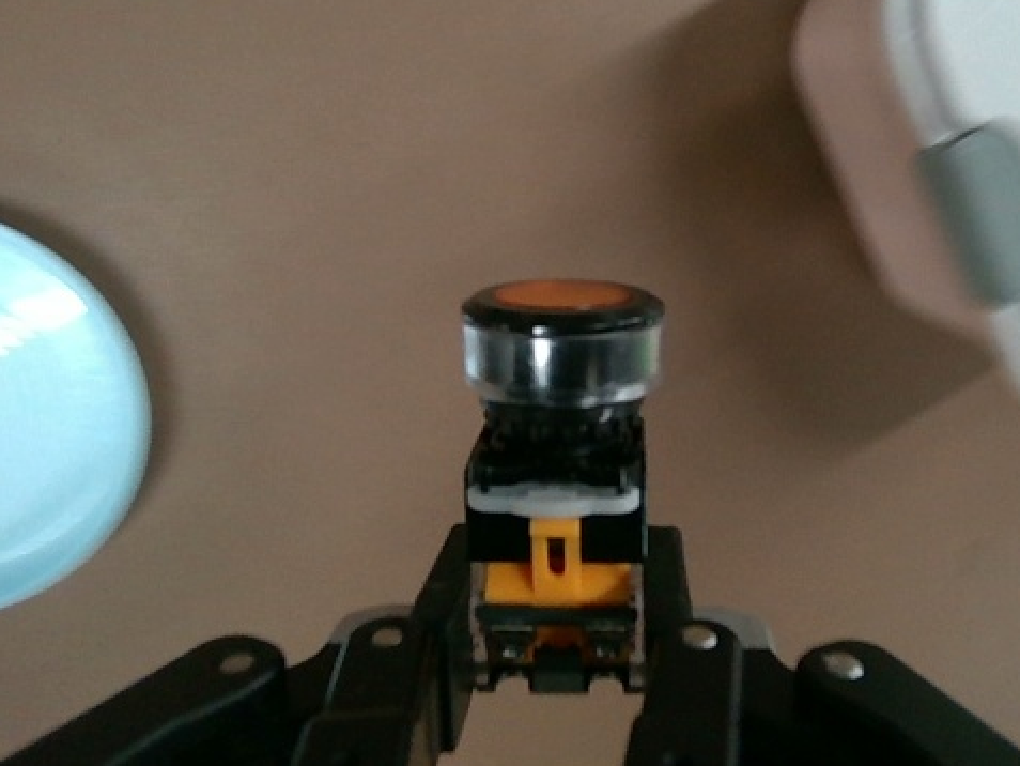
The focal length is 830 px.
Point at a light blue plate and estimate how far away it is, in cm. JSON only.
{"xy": [35, 381], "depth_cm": 36.5}
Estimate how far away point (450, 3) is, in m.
0.387
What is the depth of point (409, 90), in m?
0.389
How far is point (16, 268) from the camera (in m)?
0.355
